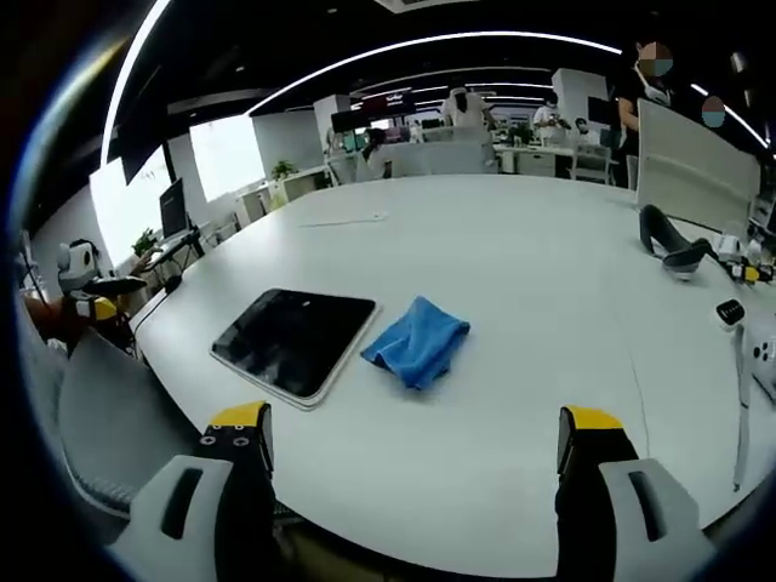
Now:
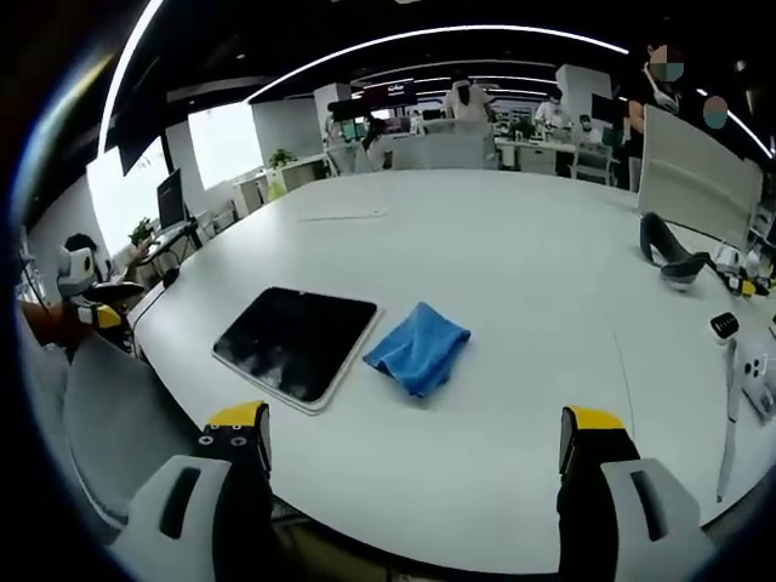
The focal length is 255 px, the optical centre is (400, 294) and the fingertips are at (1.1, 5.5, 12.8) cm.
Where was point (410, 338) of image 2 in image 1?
[407, 332]
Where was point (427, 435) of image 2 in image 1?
[426, 430]
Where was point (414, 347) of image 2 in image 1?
[411, 340]
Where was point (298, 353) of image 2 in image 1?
[296, 351]
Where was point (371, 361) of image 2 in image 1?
[369, 356]
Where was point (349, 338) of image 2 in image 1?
[347, 335]
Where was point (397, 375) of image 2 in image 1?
[393, 366]
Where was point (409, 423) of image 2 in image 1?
[406, 419]
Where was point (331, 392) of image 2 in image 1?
[327, 387]
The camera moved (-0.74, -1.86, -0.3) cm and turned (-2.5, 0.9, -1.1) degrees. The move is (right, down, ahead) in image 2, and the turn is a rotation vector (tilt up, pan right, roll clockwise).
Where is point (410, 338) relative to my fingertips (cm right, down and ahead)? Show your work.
Match in image 1: (407, 332)
Lens distortion: small
Corrected for the turn = (407, 332) rotated by (2.5, -0.9, 1.1) degrees = (402, 321)
Disparity in y = 321 - 338 = -17 px
Pixels from centre = 321 - 294 = 27 px
Depth = (focal length * move down - pixels from centre * move ahead) / disparity = (255 * (-1.86) - 27 * (-0.3)) / (-17) = (-474.3 - (-8.1)) / (-17) = -466.2 / (-17) = 27.4 cm
Right of the camera = (x - centre x) * depth / focal length = (410 - 400) * 27.4 / 255 = 1.1 cm
Down from the camera = (y - centre y) * depth / focal length = (338 - 294) * 27.4 / 255 = 4.7 cm
From the fingertips = (right, down, depth) - fingertips = (1.1, 4.7, 27.4) - (1.1, 5.5, 12.8) = (0.0, -0.8, 14.6) cm
Is that point where the fingertips would close? no
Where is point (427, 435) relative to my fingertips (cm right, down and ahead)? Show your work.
Match in image 1: (426, 430)
Lens distortion: too large to triangulate
Depth ≈ 19.3 cm
Right of the camera ≈ 2.3 cm
Down from the camera ≈ 12.1 cm
From the fingertips = (right, down, depth) - fingertips = (2.3, 12.1, 19.3) - (1.1, 5.5, 12.8) = (1.2, 6.6, 6.5) cm
Is that point where the fingertips would close? no
